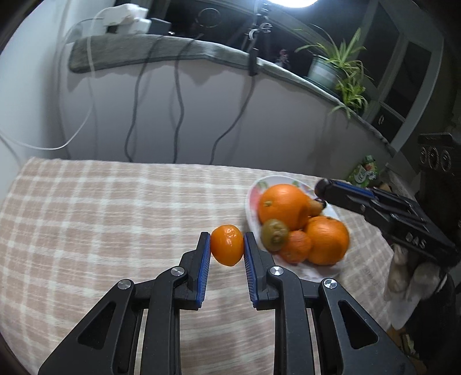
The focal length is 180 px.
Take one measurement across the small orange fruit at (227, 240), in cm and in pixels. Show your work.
Actual span ≈ 2.9 cm
Edges: (227, 224), (227, 266)
Span in pixels = 266 - 224 = 42 px
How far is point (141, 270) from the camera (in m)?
0.153
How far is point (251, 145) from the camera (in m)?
0.514
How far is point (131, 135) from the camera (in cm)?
38.6
